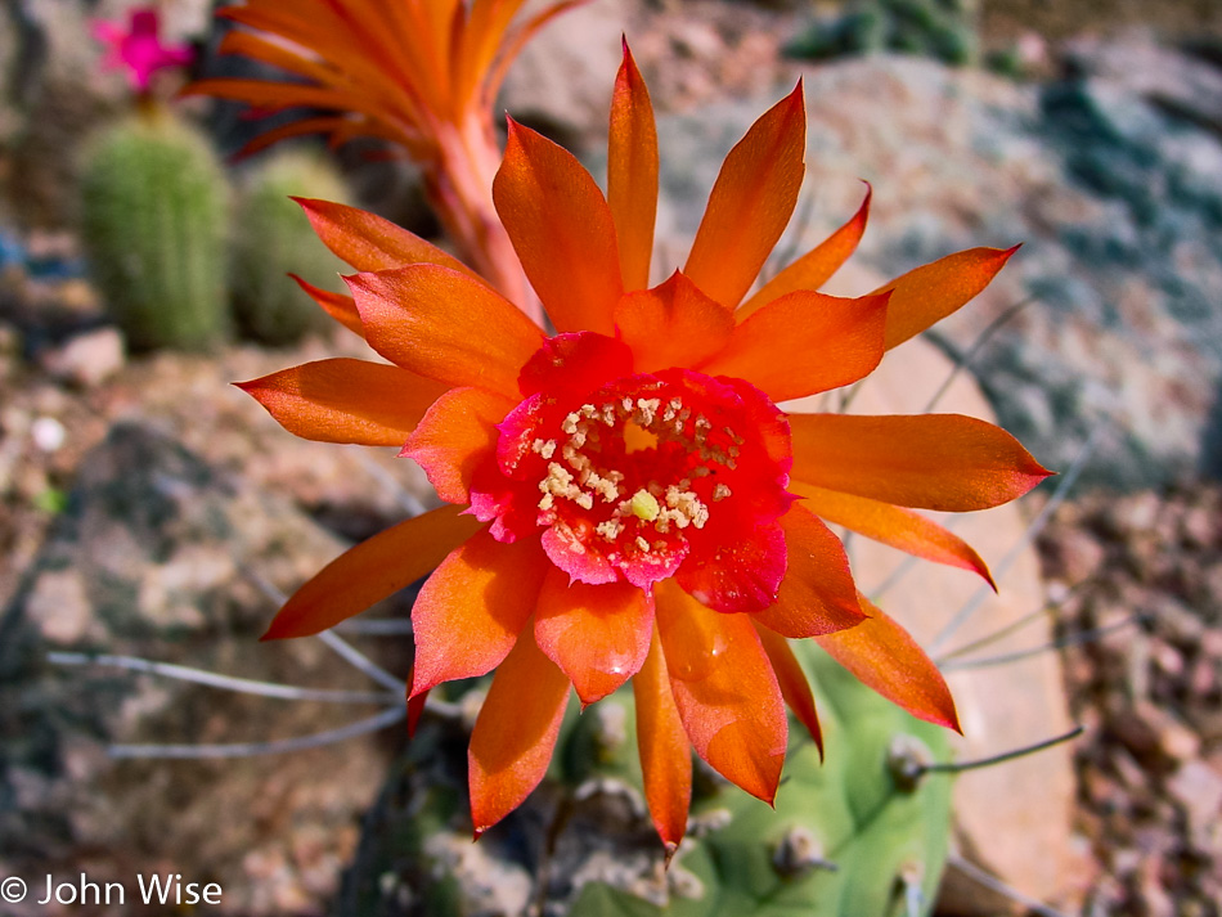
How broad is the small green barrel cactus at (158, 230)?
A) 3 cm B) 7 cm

A)

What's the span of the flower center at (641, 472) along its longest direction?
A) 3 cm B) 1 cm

A)

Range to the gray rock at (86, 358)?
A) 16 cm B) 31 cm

B)

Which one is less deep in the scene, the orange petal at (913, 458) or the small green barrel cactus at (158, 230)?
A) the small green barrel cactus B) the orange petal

B)

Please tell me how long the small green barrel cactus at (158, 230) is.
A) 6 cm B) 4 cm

A)

